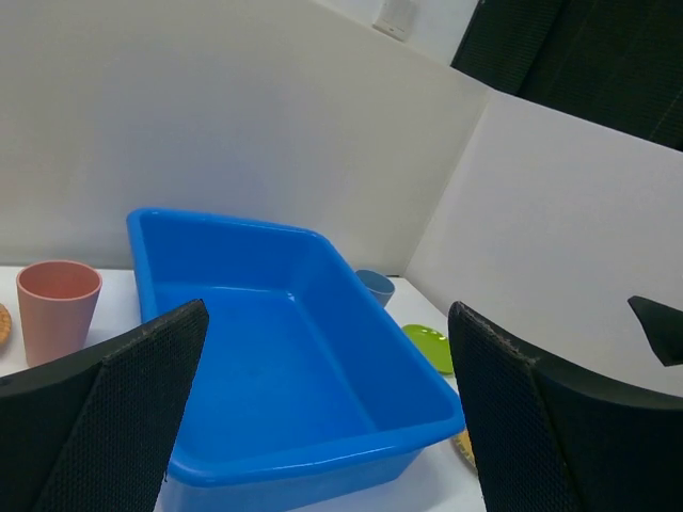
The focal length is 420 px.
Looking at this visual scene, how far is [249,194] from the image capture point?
0.852 metres

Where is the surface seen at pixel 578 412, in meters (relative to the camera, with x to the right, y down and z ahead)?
(0.037, 0.024, 0.065)

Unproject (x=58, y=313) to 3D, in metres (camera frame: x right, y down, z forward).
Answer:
(-0.326, 0.061, 0.478)

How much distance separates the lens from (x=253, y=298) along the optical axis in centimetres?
82.6

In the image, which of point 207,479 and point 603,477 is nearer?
point 603,477

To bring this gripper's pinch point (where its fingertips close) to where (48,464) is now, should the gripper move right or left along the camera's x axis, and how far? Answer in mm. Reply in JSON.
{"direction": "left", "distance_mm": 43}

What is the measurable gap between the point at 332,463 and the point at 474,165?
87.1 cm

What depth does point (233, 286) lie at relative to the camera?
2.714ft

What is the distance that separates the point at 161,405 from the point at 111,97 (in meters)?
0.676

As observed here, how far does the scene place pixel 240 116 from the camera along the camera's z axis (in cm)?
75.6

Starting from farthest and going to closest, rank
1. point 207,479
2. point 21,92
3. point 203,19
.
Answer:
point 203,19
point 21,92
point 207,479

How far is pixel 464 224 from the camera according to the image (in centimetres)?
107.9

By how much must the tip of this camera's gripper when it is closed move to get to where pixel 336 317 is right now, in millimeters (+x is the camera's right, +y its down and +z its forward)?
(-3, 88, 616)

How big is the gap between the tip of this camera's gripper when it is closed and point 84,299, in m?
0.452

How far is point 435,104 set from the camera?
3.153ft

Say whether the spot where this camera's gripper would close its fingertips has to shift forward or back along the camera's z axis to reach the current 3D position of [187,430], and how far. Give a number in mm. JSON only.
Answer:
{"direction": "forward", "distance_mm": 372}

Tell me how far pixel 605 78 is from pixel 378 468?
1.031 metres

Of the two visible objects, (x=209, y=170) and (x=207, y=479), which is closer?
(x=207, y=479)

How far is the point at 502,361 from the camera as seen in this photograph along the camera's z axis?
9.7 centimetres

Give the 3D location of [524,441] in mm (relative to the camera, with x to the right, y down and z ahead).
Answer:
(37, 37, 85)

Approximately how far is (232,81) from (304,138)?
0.182m

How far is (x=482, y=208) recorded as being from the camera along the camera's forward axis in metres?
1.040

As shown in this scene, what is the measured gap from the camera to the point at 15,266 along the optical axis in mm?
688

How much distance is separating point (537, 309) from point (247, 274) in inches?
24.76

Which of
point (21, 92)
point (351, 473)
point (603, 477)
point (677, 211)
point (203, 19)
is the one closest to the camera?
point (603, 477)

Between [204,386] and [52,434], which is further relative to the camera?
[204,386]

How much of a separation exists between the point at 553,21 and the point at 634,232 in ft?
2.193
